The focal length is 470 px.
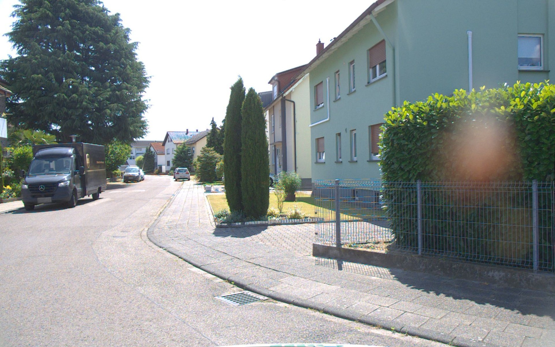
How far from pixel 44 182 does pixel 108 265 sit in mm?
13812

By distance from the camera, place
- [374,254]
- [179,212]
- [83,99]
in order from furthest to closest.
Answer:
1. [83,99]
2. [179,212]
3. [374,254]

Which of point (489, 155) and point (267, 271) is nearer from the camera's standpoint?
point (489, 155)

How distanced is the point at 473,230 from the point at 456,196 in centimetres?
50

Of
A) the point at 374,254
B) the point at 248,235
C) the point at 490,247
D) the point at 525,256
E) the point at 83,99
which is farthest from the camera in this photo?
the point at 83,99

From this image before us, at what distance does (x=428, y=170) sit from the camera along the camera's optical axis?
23.0 feet

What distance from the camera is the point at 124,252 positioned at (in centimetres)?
939

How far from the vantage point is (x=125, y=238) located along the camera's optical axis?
1153 cm

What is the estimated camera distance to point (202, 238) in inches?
423

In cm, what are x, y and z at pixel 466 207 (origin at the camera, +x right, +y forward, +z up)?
(258, 655, -49)

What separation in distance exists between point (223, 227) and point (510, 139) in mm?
7601

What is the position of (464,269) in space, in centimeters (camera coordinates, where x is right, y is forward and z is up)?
(244, 626, -127)

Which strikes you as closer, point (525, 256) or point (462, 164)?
point (525, 256)

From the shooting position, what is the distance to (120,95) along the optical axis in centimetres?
4153

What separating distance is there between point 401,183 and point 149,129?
148ft

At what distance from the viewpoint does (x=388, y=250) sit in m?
7.44

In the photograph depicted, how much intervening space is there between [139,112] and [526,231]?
42.9 meters

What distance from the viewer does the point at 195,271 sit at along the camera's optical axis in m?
7.67

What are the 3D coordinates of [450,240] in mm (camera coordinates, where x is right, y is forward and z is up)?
(2490, 6900, -983)

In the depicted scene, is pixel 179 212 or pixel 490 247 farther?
pixel 179 212

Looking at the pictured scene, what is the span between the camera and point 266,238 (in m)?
10.1

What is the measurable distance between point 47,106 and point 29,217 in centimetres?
2484

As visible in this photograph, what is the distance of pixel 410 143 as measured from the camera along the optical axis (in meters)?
7.19
